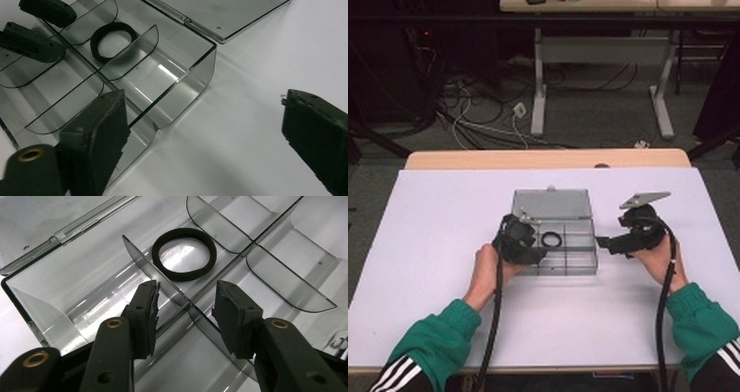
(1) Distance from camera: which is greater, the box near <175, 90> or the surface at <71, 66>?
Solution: the surface at <71, 66>
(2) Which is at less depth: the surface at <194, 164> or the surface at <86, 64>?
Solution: the surface at <194, 164>
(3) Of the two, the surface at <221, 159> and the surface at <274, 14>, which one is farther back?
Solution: the surface at <274, 14>
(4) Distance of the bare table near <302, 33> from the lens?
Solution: ~189 millimetres
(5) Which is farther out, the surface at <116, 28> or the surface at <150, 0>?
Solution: the surface at <116, 28>
